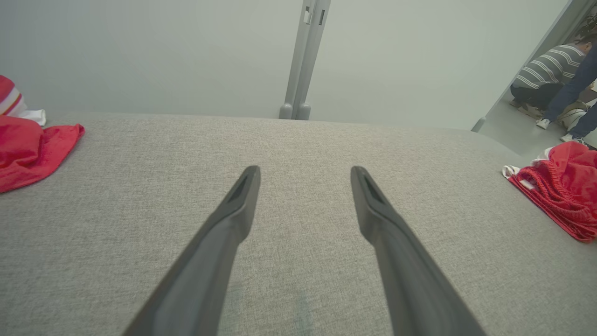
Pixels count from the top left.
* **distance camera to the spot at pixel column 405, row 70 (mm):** 727
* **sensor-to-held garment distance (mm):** not in view
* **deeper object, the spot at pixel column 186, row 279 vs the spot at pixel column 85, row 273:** spot at pixel column 85, row 273
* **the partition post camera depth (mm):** 593
